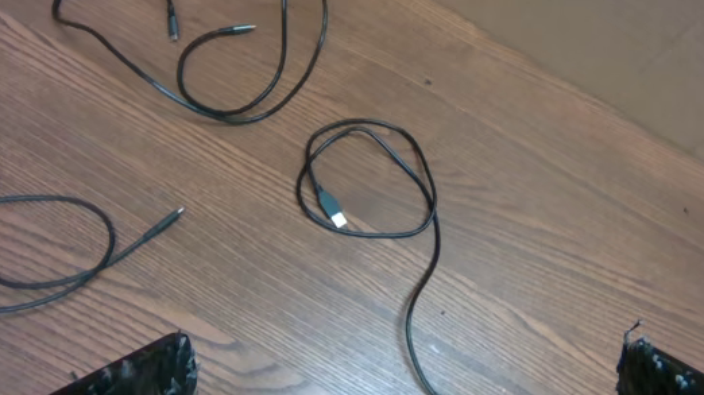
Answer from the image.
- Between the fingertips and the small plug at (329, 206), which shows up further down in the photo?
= the fingertips
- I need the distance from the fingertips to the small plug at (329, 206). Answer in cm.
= 37.1
